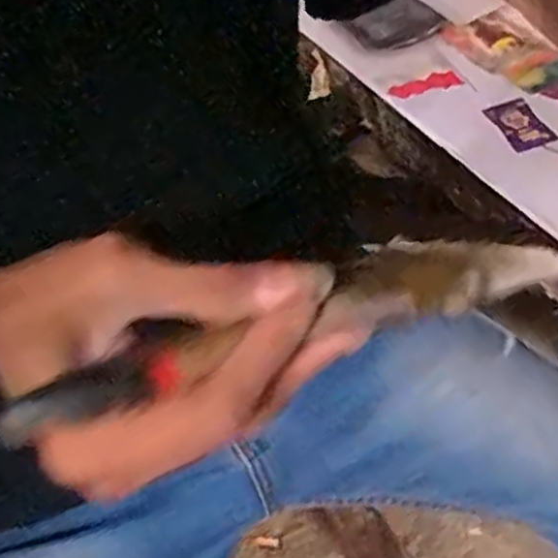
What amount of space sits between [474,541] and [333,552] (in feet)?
0.674

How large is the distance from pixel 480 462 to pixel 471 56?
10.96 inches

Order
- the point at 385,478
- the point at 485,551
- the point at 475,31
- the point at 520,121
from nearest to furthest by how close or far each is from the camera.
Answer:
the point at 520,121 → the point at 475,31 → the point at 385,478 → the point at 485,551

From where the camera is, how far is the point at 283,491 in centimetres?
44.6

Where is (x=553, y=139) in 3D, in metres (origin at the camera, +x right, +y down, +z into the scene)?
(0.142, -0.072, 0.364)

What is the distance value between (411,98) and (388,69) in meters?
0.028

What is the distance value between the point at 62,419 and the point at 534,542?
3.227 feet

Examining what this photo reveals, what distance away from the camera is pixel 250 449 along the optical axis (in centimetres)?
42.7

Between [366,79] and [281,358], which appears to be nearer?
[281,358]

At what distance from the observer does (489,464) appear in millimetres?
503

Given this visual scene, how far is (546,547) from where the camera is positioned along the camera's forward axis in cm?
101.2

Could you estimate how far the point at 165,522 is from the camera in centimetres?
40.3

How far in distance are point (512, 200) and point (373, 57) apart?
0.437ft

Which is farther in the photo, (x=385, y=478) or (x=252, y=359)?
(x=385, y=478)

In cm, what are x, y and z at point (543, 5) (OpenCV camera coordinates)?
(11.7, -12.1, 31.2)

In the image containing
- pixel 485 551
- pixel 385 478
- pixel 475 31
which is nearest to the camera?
pixel 475 31

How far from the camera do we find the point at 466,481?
1.656ft

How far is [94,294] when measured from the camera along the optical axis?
0.228 m

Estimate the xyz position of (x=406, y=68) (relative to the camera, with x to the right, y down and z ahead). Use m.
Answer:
(0.075, -0.123, 0.412)

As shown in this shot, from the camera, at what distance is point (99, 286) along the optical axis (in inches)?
8.98

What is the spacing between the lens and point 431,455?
0.491 metres

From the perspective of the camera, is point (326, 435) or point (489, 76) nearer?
point (489, 76)

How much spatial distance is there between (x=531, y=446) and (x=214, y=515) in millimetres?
245
